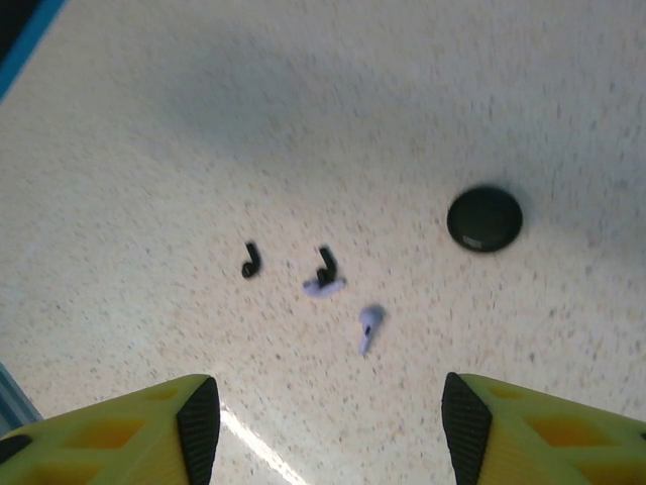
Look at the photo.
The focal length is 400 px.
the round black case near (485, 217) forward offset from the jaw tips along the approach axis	18.0 cm
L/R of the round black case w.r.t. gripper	right
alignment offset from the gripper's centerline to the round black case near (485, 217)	right by 10.6 cm and down by 2.8 cm
